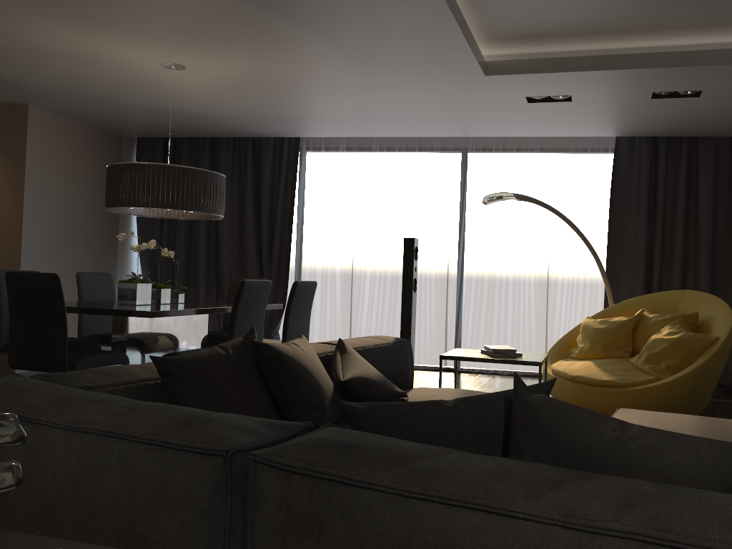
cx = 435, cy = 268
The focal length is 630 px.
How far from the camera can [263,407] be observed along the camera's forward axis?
215 cm

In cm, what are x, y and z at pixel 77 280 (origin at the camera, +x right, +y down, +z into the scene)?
(-283, 10, 497)

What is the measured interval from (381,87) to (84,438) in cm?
404

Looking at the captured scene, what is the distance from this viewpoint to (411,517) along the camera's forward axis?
0.99m

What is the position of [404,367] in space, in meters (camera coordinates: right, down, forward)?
(-0.17, 0.55, 3.48)

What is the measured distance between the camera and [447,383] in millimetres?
6162

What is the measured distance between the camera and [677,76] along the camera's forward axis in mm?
4429

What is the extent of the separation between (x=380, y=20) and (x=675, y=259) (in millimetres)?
4005

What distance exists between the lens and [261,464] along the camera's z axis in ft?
3.66

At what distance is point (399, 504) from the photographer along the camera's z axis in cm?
101

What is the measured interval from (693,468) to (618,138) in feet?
18.8

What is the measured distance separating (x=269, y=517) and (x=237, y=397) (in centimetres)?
105

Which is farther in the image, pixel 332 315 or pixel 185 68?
pixel 332 315

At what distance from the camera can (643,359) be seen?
172 inches

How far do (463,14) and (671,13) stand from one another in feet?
4.18

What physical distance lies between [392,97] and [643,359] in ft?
9.33

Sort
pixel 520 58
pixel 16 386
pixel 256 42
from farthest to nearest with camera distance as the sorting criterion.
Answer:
1. pixel 520 58
2. pixel 256 42
3. pixel 16 386

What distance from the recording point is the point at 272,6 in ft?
11.6

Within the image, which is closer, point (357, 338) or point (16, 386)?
point (16, 386)

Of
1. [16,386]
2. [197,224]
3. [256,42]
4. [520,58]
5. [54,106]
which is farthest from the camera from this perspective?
[197,224]

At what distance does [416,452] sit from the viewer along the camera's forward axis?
1128 mm

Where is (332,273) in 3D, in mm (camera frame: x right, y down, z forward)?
(-1174, 59, 7210)

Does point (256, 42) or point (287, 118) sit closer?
point (256, 42)
